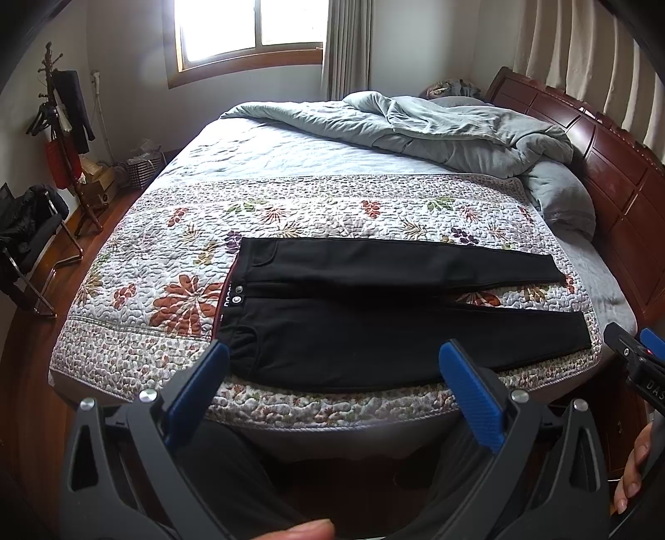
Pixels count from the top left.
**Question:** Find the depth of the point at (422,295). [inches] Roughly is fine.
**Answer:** 20 inches.

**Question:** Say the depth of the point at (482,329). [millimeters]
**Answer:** 449 millimeters.

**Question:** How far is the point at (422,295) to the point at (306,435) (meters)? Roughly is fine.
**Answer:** 0.35 meters.

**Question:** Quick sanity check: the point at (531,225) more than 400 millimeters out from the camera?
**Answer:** Yep.

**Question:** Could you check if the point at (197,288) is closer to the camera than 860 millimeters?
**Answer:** Yep.

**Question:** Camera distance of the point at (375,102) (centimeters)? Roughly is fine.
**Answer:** 112 centimeters.

